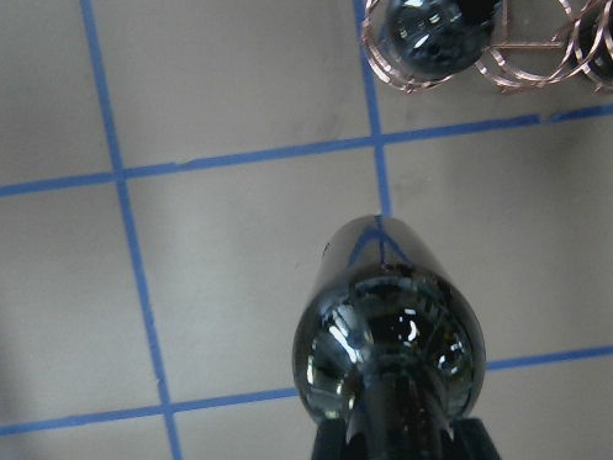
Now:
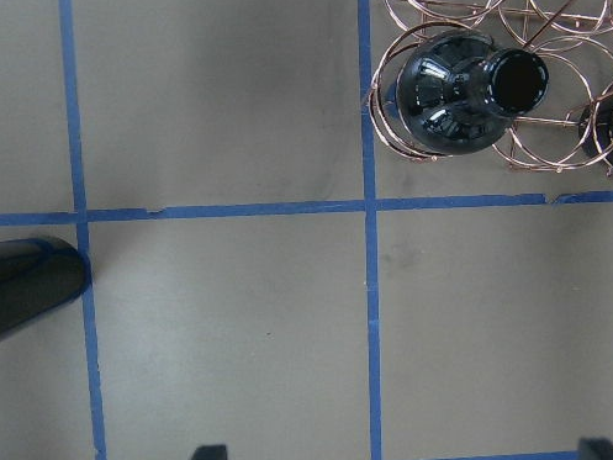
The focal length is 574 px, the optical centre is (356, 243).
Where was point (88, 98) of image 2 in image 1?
[114, 67]
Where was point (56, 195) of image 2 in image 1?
[94, 158]
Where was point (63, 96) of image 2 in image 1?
[93, 68]
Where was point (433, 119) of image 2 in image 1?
[418, 46]
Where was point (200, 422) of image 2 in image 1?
[244, 349]
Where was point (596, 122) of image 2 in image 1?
[578, 40]
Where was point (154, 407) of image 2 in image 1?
[203, 339]
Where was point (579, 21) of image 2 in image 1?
out of view
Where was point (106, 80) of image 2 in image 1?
[129, 49]
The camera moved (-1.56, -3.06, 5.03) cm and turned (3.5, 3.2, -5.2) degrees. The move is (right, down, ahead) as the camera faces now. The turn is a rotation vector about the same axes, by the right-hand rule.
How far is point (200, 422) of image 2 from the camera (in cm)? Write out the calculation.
Match in image 1: (244, 349)
Lens distortion: small
Without the rotation = (244, 349) rotated by (-3.5, -3.2, 5.2) degrees = (198, 375)
Shift in y = 375 - 422 = -47 px
Pixels from centre = 375 - 243 = 132 px
Depth = (focal length · move down - pixels from centre · move ahead) / shift = (574 · (-3.06) - 132 · 5.03) / (-47) = (-1756.44 - 663.96) / (-47) = -2420.4 / (-47) = 51.5 cm
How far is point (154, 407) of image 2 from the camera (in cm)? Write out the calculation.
Match in image 1: (203, 339)
Lens distortion: small
Without the rotation = (203, 339) rotated by (-3.5, -3.2, 5.2) degrees = (156, 361)
Shift in y = 361 - 407 = -46 px
Pixels from centre = 361 - 243 = 118 px
Depth = (focal length · move down - pixels from centre · move ahead) / shift = (574 · (-3.06) - 118 · 5.03) / (-46) = (-1756.44 - 593.54) / (-46) = -2349.98 / (-46) = 51.1 cm
